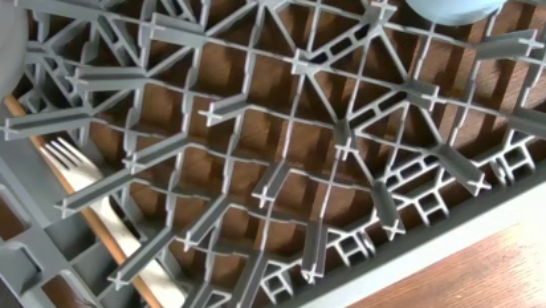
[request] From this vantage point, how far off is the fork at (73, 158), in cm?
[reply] 33
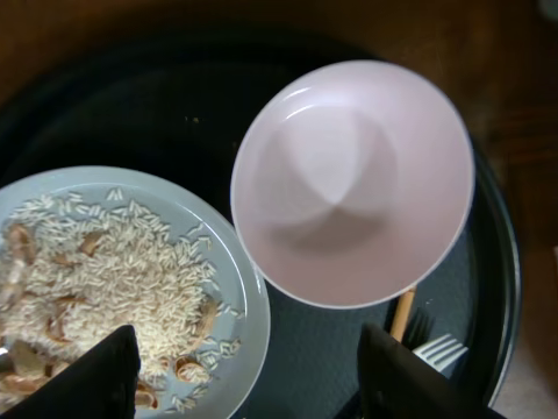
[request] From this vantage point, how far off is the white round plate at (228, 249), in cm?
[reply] 22
